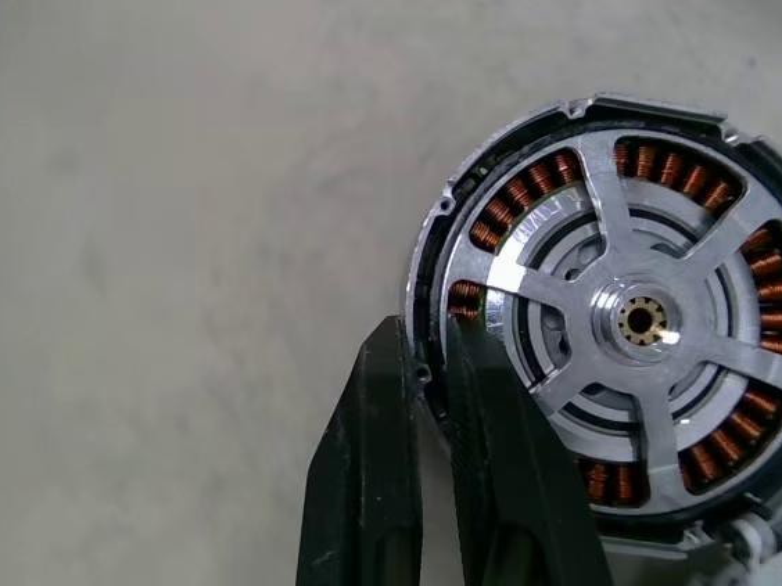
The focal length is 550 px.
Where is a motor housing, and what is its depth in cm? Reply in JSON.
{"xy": [623, 323], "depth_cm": 9.5}
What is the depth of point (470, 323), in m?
0.095
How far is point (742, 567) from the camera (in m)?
0.090
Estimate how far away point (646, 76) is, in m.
0.132
